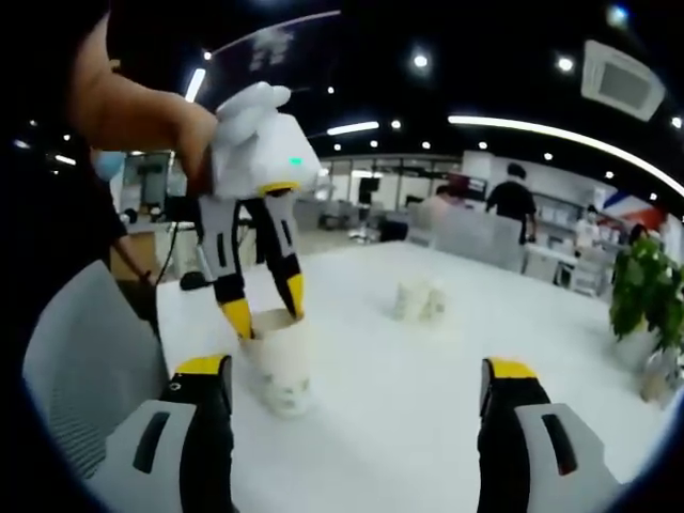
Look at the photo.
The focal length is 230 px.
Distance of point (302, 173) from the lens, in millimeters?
Roughly 138 mm.
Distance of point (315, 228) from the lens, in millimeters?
Roughly 5630 mm.
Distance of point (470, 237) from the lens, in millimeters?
Roughly 1067 mm.
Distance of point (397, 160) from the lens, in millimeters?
Roughly 5395 mm.
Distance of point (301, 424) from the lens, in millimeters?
Roughly 191 mm.
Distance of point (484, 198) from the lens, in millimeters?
Roughly 2698 mm.
